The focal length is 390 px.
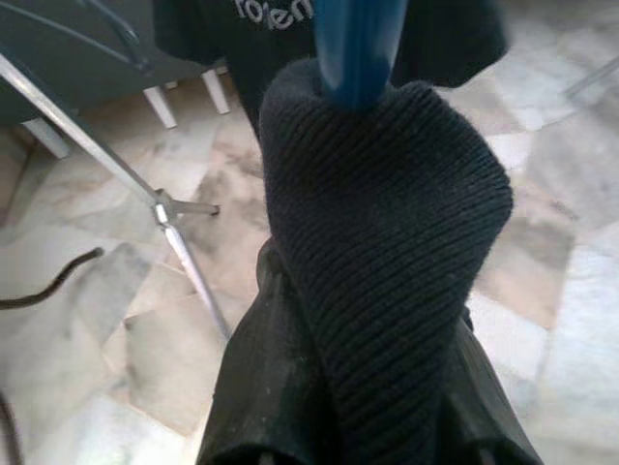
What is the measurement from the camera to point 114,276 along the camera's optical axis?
37.95 inches

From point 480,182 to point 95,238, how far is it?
116.2 cm

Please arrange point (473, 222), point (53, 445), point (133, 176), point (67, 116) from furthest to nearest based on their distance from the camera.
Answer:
point (53, 445), point (133, 176), point (67, 116), point (473, 222)

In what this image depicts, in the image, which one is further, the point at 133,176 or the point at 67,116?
the point at 133,176

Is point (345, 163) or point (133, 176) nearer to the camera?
point (345, 163)

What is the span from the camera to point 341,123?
6.1cm

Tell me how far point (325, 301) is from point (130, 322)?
3.105 feet

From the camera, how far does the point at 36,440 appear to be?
78.2cm

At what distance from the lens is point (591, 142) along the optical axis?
94.7cm

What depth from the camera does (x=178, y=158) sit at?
45.78 inches

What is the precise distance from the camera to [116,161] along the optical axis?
22.60 inches

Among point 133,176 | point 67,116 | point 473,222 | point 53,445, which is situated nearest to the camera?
point 473,222

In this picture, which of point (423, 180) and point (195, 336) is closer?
point (423, 180)

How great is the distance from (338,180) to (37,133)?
1.44m

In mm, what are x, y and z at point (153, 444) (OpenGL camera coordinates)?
(-303, -406, -740)

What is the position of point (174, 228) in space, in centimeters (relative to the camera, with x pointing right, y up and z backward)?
(-24.4, 1.0, -69.4)

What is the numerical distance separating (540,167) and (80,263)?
114.3 cm

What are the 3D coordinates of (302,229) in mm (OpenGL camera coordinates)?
(-1, 1, -63)

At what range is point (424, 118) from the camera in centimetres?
6.1

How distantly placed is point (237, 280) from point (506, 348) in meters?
0.58

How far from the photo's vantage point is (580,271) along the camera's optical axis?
0.79m

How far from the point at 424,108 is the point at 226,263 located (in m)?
0.89

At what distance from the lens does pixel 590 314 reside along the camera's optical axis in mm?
740
